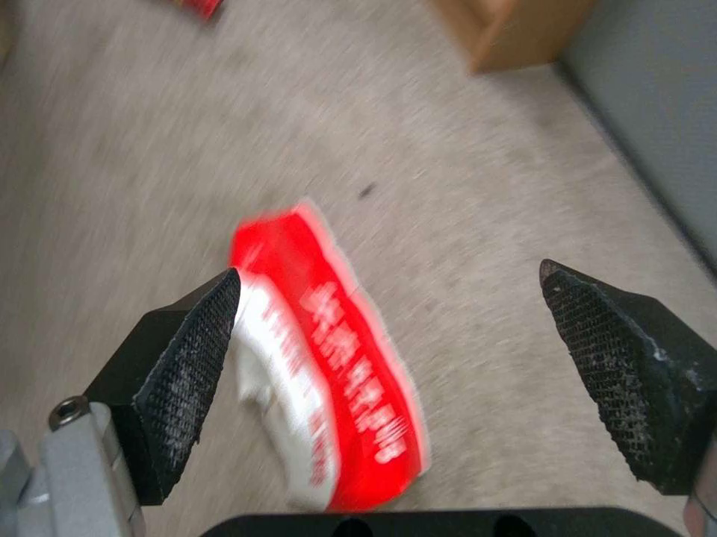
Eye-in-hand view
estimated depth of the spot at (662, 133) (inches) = 25
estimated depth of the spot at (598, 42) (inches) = 27
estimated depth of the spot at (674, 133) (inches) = 24
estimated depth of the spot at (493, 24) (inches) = 22
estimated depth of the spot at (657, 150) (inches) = 25
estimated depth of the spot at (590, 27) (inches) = 27
